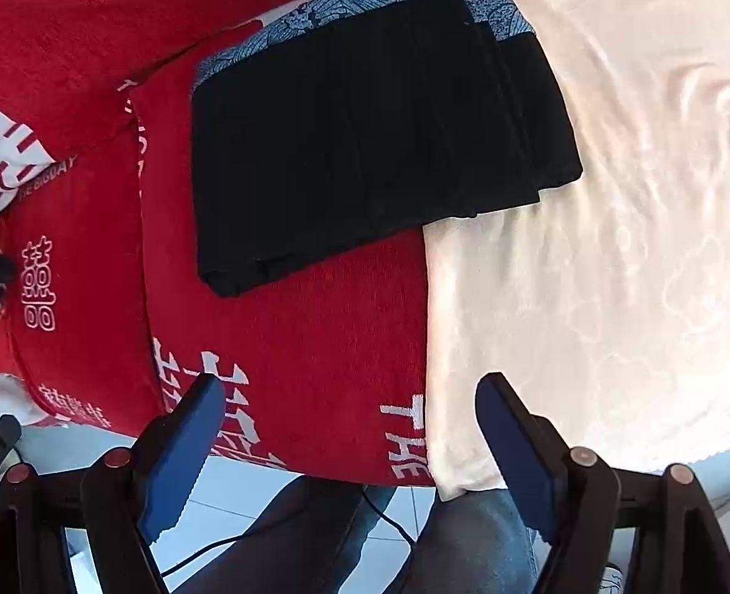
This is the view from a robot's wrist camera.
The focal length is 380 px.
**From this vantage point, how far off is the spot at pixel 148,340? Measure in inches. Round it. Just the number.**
17

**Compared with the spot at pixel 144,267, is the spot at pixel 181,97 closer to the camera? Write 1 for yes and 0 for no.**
1

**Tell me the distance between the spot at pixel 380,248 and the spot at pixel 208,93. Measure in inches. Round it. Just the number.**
8

